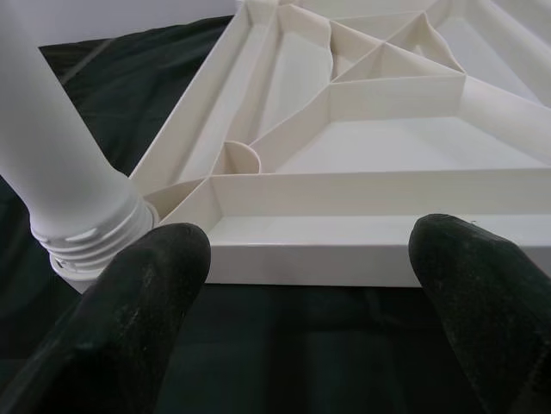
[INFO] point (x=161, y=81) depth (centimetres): 38.2
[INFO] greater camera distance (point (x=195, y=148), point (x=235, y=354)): point (x=195, y=148)
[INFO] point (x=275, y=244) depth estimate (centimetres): 13.9
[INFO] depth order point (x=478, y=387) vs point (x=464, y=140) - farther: point (x=464, y=140)
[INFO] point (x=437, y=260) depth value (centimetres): 8.5
